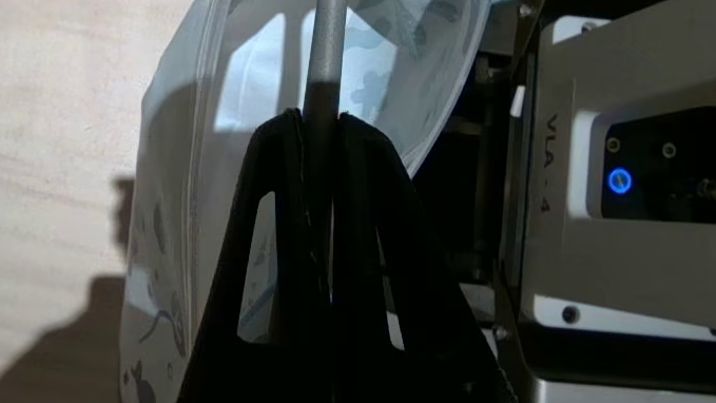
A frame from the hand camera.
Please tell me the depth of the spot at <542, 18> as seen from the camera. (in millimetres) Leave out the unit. 465
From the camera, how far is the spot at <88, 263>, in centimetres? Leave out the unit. 25.2
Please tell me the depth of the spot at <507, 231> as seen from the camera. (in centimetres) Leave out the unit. 49.3
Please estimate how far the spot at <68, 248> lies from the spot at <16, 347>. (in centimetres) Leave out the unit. 4.2
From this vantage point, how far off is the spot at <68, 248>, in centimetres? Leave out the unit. 25.0
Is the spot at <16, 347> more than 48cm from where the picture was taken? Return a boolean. false
